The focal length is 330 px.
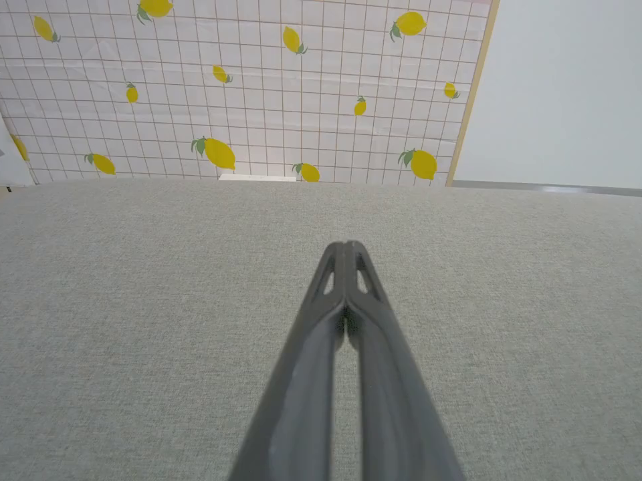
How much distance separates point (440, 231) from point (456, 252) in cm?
3.8

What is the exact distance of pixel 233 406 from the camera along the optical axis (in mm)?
197

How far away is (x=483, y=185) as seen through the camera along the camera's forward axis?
117.9 cm

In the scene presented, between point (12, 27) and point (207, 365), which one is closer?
point (207, 365)

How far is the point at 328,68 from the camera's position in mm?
805

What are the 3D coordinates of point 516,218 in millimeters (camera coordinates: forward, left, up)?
(383, -237, 27)

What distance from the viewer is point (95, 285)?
27.1 cm

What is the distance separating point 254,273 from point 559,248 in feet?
1.019

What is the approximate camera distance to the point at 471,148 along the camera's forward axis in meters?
1.089

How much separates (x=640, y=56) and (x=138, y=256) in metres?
1.436

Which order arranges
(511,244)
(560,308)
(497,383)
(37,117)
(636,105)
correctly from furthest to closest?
1. (636,105)
2. (37,117)
3. (511,244)
4. (560,308)
5. (497,383)

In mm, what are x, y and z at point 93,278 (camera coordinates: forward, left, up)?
(277, 190, -32)

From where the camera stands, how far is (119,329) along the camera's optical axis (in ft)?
0.778

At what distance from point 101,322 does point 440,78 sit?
883 millimetres

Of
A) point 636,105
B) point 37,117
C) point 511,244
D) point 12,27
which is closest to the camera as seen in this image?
point 511,244

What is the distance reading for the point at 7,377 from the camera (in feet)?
0.673

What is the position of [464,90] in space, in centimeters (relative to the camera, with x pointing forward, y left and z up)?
(83.2, -38.1, 40.0)

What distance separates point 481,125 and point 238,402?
3.714 feet

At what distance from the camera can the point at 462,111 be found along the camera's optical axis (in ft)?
2.831

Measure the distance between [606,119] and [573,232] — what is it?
103.7 centimetres

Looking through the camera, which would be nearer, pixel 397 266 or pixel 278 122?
pixel 397 266

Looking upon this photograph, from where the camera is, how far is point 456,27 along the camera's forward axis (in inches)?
29.36

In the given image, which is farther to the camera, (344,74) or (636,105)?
(636,105)
